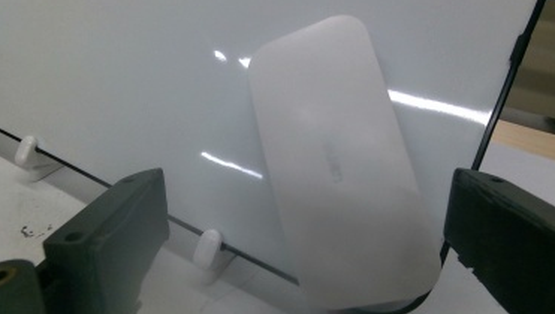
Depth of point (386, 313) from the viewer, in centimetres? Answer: about 15.2 cm
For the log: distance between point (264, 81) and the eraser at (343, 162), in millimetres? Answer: about 60 mm
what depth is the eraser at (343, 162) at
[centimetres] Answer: about 16.2 cm
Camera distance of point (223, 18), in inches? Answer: about 7.7 in
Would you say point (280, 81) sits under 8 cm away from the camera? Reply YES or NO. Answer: NO
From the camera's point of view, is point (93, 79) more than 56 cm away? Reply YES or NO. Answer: NO
